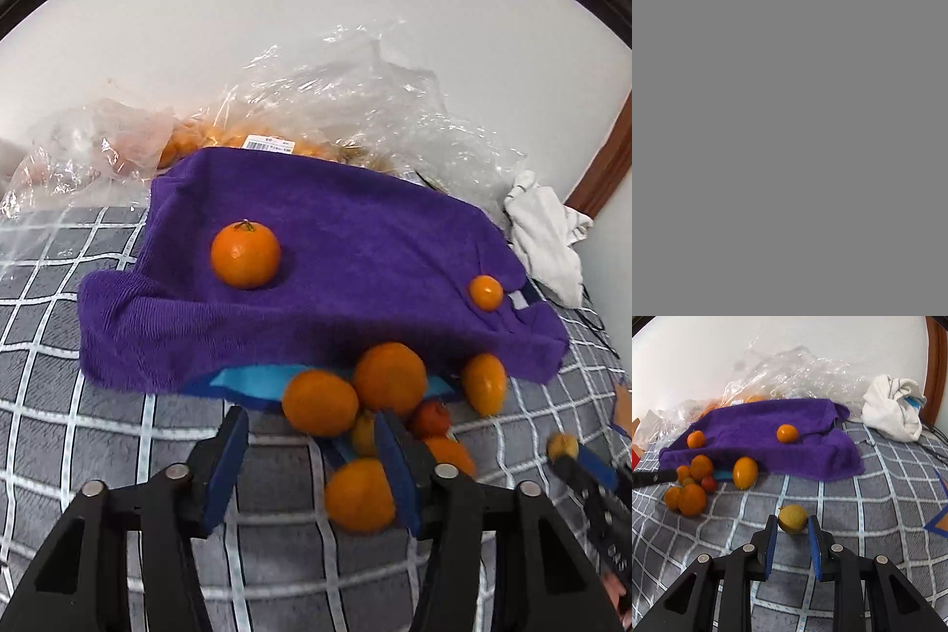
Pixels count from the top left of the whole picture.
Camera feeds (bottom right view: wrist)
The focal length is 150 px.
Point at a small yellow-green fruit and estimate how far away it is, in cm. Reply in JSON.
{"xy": [792, 519], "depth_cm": 11.3}
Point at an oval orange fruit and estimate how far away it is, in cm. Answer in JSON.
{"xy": [744, 472], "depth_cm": 17.3}
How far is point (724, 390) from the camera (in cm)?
42.0
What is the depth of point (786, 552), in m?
0.125
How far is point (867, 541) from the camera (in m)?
0.120
